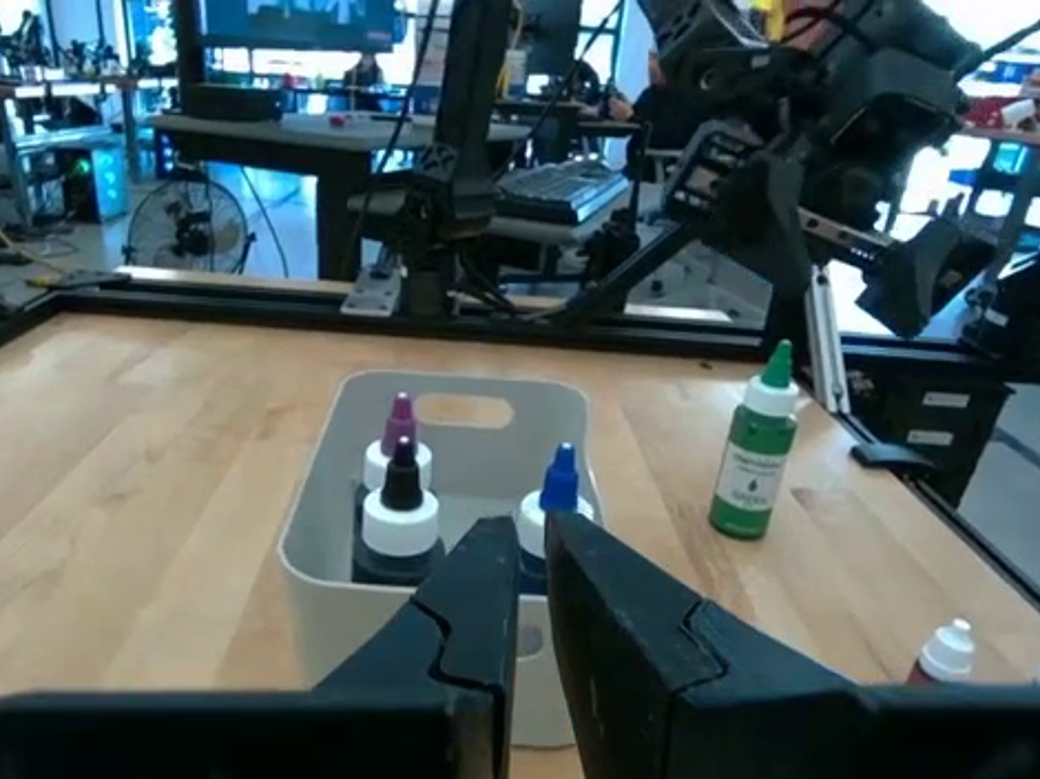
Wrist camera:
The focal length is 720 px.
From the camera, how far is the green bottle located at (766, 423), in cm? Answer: 40.6
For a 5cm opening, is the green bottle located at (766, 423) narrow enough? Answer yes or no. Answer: Yes.
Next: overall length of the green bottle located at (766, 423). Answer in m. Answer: 0.119
